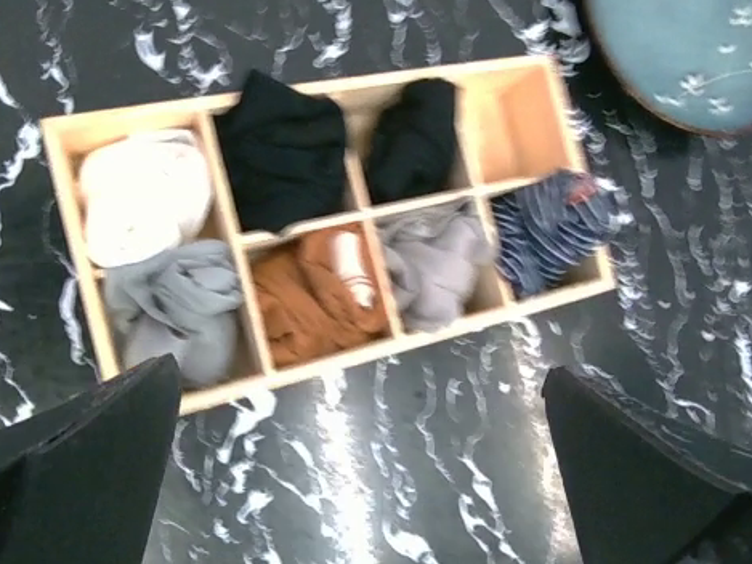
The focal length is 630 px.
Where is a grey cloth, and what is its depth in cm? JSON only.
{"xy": [172, 303], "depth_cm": 32.3}
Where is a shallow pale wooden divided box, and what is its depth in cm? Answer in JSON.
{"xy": [510, 108], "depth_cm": 43.1}
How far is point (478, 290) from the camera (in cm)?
38.9
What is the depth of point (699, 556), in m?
0.082
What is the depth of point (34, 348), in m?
0.342
